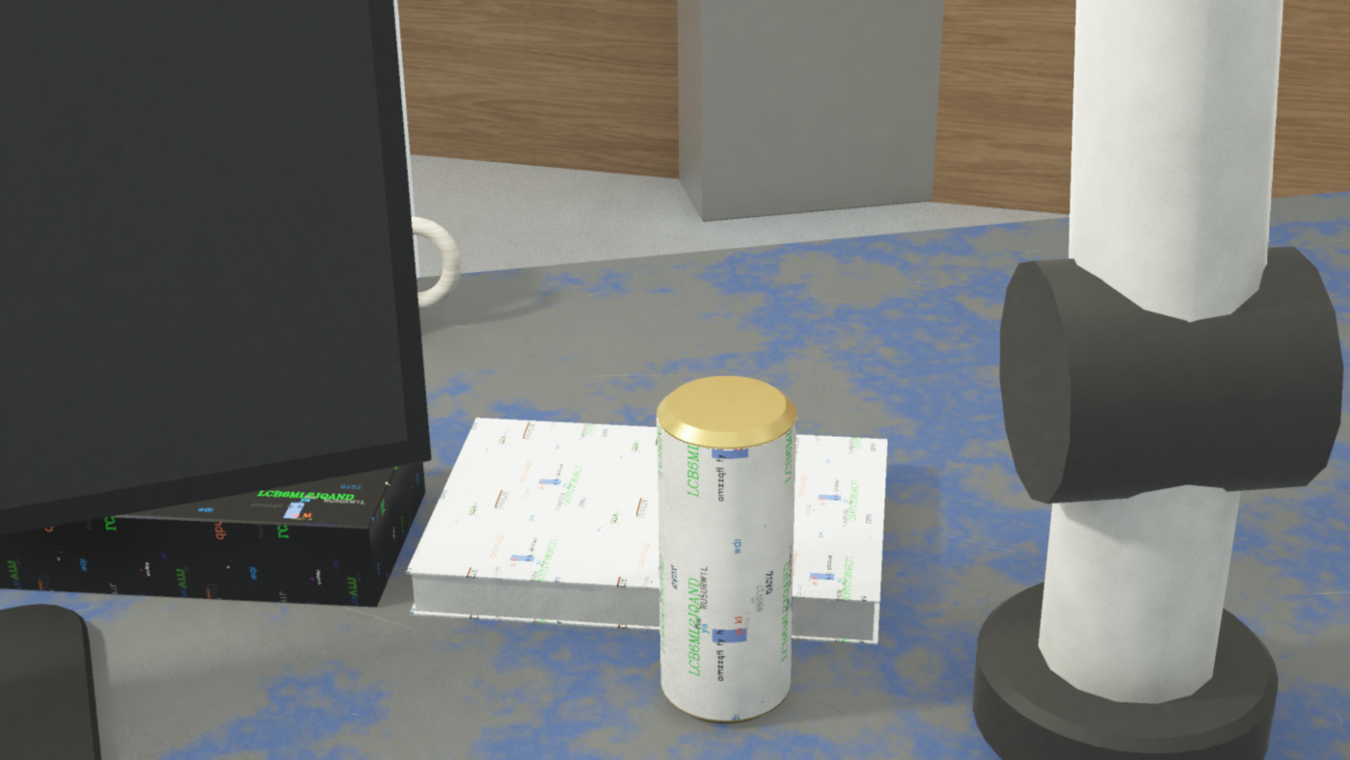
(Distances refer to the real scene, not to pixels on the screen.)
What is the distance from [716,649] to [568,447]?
0.662ft

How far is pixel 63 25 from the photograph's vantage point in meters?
0.613

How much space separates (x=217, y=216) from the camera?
25.97 inches

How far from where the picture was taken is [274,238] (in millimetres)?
670

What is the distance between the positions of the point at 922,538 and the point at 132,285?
1.257ft

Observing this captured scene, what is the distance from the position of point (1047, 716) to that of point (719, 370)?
14.49 inches

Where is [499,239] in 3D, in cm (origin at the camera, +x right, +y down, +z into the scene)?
(-31.4, -25.2, 329.8)

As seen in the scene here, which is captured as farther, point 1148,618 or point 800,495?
point 800,495

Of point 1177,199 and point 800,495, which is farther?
point 800,495

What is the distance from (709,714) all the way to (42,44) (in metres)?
0.352

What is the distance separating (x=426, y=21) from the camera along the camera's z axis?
354.3cm

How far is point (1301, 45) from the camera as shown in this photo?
3128mm

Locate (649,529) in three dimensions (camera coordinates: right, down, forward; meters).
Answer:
(-0.011, 0.067, 0.825)

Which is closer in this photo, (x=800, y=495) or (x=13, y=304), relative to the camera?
(x=13, y=304)

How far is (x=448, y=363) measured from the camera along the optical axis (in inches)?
40.24

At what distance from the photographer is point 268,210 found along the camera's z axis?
66.5 centimetres

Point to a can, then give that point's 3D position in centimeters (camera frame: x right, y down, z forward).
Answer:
(726, 547), at (1.9, 6.3, 69.4)

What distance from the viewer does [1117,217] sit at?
2.045 feet
